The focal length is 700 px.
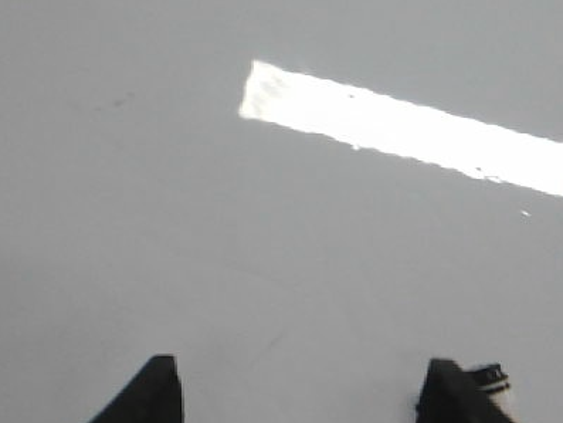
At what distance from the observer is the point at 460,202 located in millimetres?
289

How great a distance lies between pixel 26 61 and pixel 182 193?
0.243 feet

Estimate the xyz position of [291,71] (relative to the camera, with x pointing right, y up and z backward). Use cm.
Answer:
(0.4, 5.7, -28.6)

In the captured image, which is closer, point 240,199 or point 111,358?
point 111,358

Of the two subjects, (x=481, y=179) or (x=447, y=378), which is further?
(x=481, y=179)

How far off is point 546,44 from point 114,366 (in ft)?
0.771

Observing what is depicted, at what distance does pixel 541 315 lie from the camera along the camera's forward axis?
284 mm

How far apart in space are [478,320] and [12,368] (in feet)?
0.565

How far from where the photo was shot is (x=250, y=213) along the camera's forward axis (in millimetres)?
266

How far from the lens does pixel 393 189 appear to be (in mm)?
283

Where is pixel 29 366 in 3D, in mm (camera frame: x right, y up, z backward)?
(-83, -51, -234)

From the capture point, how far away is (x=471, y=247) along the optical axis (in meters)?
0.285

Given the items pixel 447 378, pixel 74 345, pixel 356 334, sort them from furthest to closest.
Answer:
pixel 356 334
pixel 74 345
pixel 447 378

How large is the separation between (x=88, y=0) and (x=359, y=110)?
0.114 metres

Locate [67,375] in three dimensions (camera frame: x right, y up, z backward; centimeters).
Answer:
(-7.1, -5.4, -23.6)

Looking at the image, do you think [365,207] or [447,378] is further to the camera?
[365,207]

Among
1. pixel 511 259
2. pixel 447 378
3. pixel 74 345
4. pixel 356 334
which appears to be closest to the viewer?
pixel 447 378

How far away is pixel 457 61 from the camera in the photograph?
306 mm

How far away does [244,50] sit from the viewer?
0.283m

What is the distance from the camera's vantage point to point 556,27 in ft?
1.064

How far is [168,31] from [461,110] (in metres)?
0.128

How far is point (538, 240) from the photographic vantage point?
293mm
